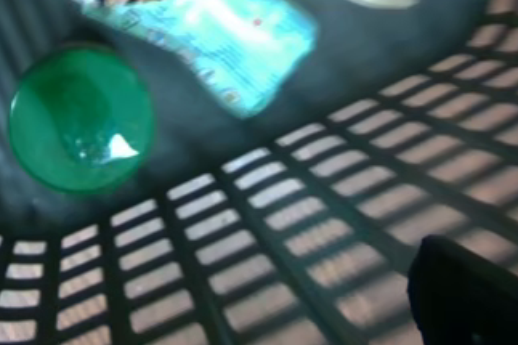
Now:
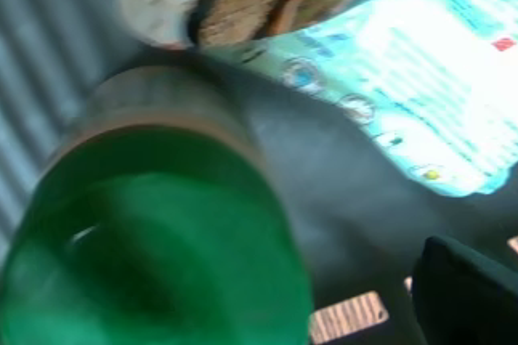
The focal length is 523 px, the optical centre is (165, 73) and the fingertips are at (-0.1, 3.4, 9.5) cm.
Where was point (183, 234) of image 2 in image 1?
[96, 82]
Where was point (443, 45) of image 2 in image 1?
[226, 22]
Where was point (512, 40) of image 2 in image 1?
[259, 20]
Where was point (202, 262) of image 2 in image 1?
[104, 96]
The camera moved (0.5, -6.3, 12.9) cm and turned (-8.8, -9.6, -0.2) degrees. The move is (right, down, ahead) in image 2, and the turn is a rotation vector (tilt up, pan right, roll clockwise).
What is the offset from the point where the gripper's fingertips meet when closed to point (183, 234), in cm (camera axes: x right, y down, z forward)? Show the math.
Match in image 1: (96, 82)
Lens distortion: small
Without the rotation = (96, 82) rotated by (8.8, 9.6, 0.2) degrees = (184, 1)
Parallax in y = 1 - 234 = -233 px
Pixels from centre = 1 - 73 = -72 px
Depth = (focal length * move down - pixels from centre * move ahead) / parallax = (523 * (-6.3) - (-72) * 12.9) / (-233) = (-3294.9 - (-928.8)) / (-233) = -2366.1 / (-233) = 10.2 cm
Right of the camera = (x - centre x) * depth / focal length = (183 - 165) * 10.2 / 523 = 0.4 cm
Down from the camera = (y - centre y) * depth / focal length = (234 - 73) * 10.2 / 523 = 3.1 cm
Offset = (right, down, depth) - fingertips = (0.4, 3.1, 10.2) - (-0.1, 3.4, 9.5) = (0.5, -0.3, 0.7) cm
Is that point where the fingertips would close? maybe
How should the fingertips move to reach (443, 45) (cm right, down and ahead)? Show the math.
Match in image 1: (226, 22)
Lens distortion: small
Without the rotation = (226, 22) rotated by (8.8, 9.6, 0.2) degrees = (321, -64)
Parallax in x = 321 - 443 = -122 px
Pixels from centre = 321 - 165 = 156 px
Depth = (focal length * move right - pixels from centre * move ahead) / parallax = (523 * 0.5 - 156 * 12.9) / (-122) = (261.5 - 2012.4) / (-122) = -1750.9 / (-122) = 14.4 cm
Right of the camera = (x - centre x) * depth / focal length = (443 - 165) * 14.4 / 523 = 7.7 cm
Down from the camera = (y - centre y) * depth / focal length = (45 - 73) * 14.4 / 523 = -0.8 cm
Offset = (right, down, depth) - fingertips = (7.7, -0.8, 14.4) - (-0.1, 3.4, 9.5) = (7.8, -4.2, 4.9) cm
Is that point where the fingertips would close? no
